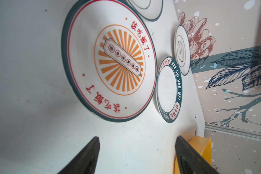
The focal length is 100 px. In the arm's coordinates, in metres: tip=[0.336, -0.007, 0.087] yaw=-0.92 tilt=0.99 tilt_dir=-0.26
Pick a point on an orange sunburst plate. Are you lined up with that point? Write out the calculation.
Orange sunburst plate: at (110, 59)
Spot straight below the gripper: (98, 125)
Offset right in the picture ≈ 0.011 m
Offset up in the picture ≈ 0.091 m
Picture right, in the arm's axes = (cos(yaw), sin(yaw)) = (cos(-0.92), sin(-0.92)) = (0.606, -0.796)
Picture up, in the arm's axes = (-sin(yaw), cos(yaw)) = (0.796, 0.606)
Move = offset right × picture right + offset up × picture up = 0.011 × (0.606, -0.796) + 0.091 × (0.796, 0.606) = (0.079, 0.046) m
Target = tip + move = (0.336, -0.007) + (0.079, 0.046) = (0.415, 0.039) m
Length of the move = √(0.079² + 0.046²) = 0.091 m
Lined up (within 0.02 m)? 0.091 ≥ 0.02, so no
